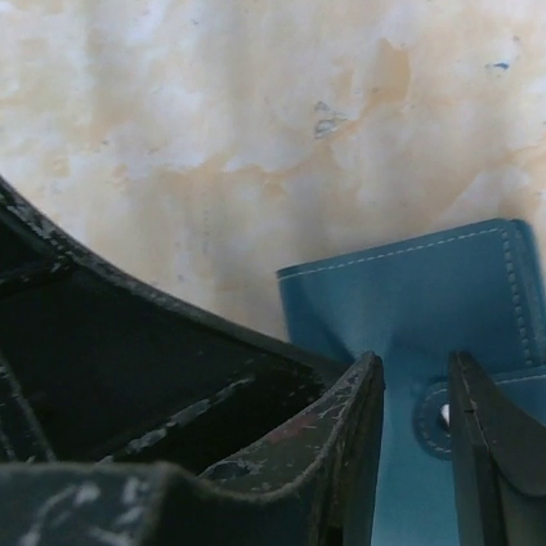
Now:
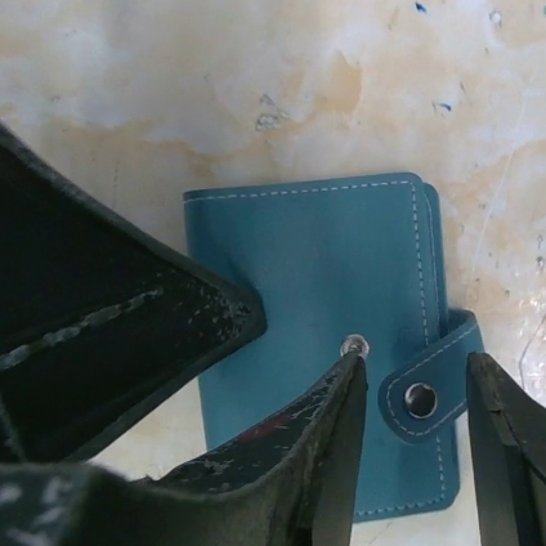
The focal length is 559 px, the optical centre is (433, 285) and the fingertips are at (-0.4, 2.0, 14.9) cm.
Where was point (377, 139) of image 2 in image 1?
[434, 119]
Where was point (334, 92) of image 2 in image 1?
[383, 81]
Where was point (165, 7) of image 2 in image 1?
[225, 44]
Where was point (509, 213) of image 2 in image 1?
out of view
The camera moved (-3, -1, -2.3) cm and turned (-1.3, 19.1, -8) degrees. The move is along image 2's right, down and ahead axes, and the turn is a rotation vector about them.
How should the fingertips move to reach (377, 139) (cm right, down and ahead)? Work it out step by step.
In image 1: (434, 119)
Lens distortion: small
Without the rotation = (434, 119) rotated by (1.3, -19.1, 8) degrees = (267, 85)
Shift in x = 267 − 377 = -110 px
Pixels from centre = 267 − 433 = -166 px
Depth = (focal length × move right − pixels from centre × move ahead) / shift = (559 × (-3) − (-166) × (-2.3)) / (-110) = (-1677 − 381.8) / (-110) = -2058.8 / (-110) = 18.7 cm
Right of the camera = (x − centre x) × depth / focal length = (377 − 433) × 18.7 / 559 = -1.9 cm
Down from the camera = (y − centre y) × depth / focal length = (139 − 285) × 18.7 / 559 = -4.9 cm
Offset = (right, down, depth) − fingertips = (-1.9, -4.9, 18.7) − (-0.4, 2.0, 14.9) = (-1.5, -6.9, 3.8) cm
If I closed now, would that point be between the fingertips? no
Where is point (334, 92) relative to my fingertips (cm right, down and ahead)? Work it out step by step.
In image 1: (383, 81)
Lens distortion: small
Without the rotation = (383, 81) rotated by (1.3, -19.1, 8) degrees = (215, 30)
Shift in x = 215 − 334 = -119 px
Pixels from centre = 215 − 433 = -218 px
Depth = (focal length × move right − pixels from centre × move ahead) / shift = (559 × (-3) − (-218) × (-2.3)) / (-119) = (-1677 − 501.4) / (-119) = -2178.4 / (-119) = 18.3 cm
Right of the camera = (x − centre x) × depth / focal length = (334 − 433) × 18.3 / 559 = -3.2 cm
Down from the camera = (y − centre y) × depth / focal length = (92 − 285) × 18.3 / 559 = -6.3 cm
Offset = (right, down, depth) − fingertips = (-3.2, -6.3, 18.3) − (-0.4, 2.0, 14.9) = (-2.8, -8.3, 3.4) cm
If I closed now, would that point be between the fingertips? no
